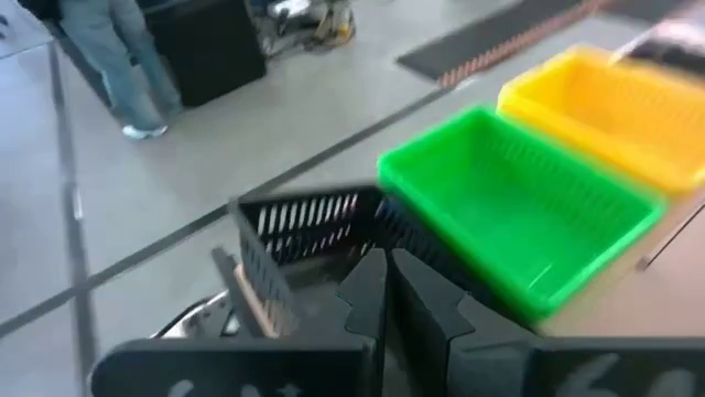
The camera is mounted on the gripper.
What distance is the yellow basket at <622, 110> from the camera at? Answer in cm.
32.5 cm

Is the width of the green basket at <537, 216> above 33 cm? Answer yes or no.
no

